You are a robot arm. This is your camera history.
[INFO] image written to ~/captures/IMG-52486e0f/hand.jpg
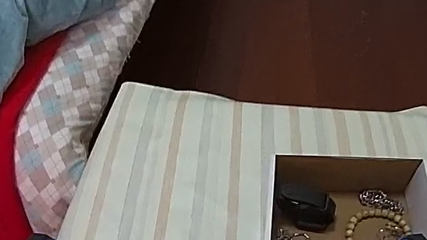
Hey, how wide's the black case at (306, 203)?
Probably around 6.6 centimeters.
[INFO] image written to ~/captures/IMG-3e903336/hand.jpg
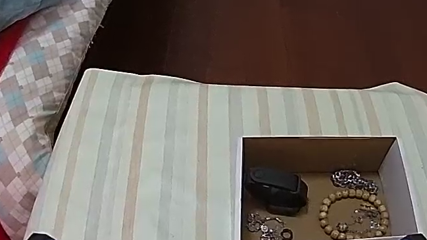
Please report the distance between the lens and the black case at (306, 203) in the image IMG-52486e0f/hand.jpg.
Somewhere near 42.1 centimeters.
